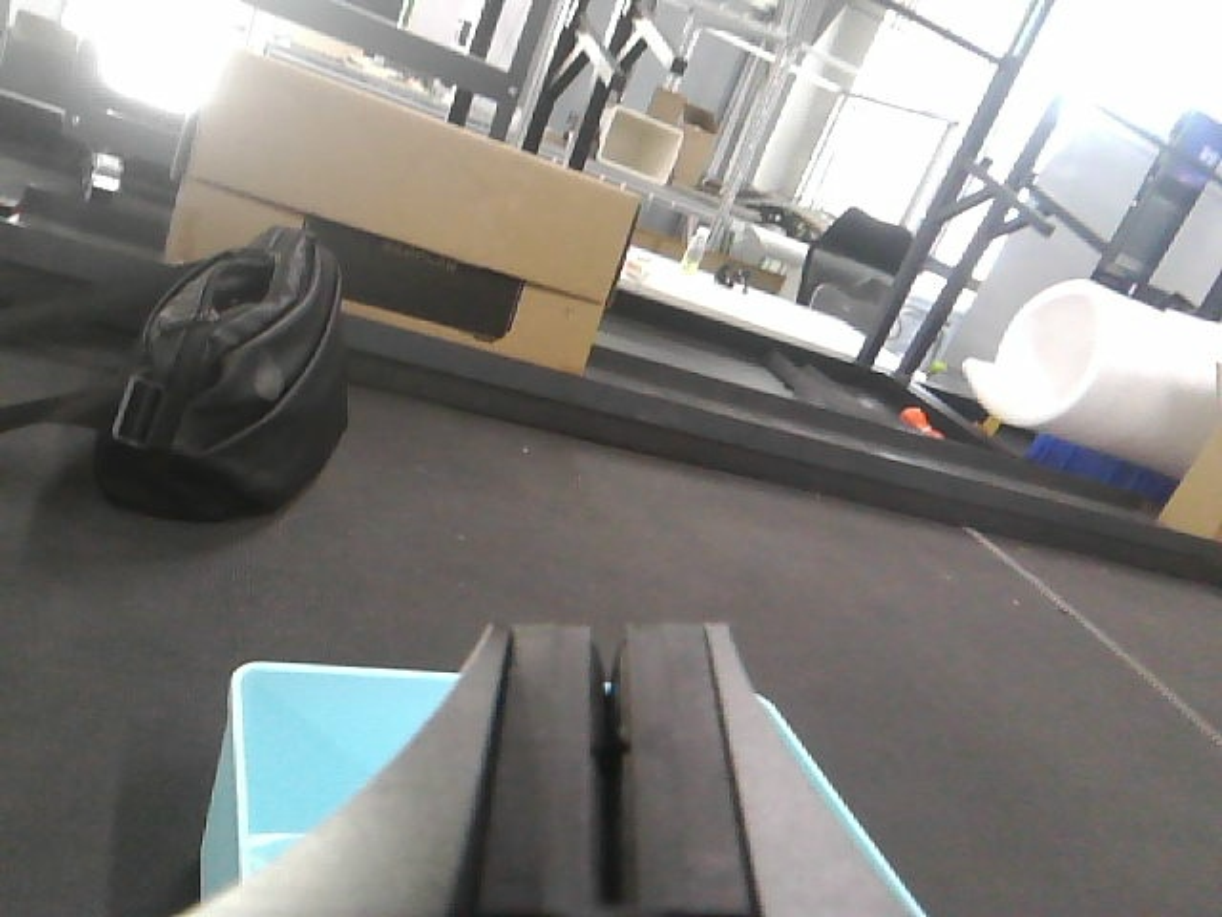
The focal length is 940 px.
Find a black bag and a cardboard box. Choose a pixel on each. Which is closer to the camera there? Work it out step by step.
Black bag: at (231, 415), depth ≈ 71.1 cm
Cardboard box: at (294, 148), depth ≈ 100.3 cm
Depths: 71.1 < 100.3
Closer: black bag
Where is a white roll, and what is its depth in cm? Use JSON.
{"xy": [1100, 371], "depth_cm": 154.8}
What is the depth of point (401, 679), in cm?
50.5
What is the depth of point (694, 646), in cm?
10.6
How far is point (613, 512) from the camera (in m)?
1.019
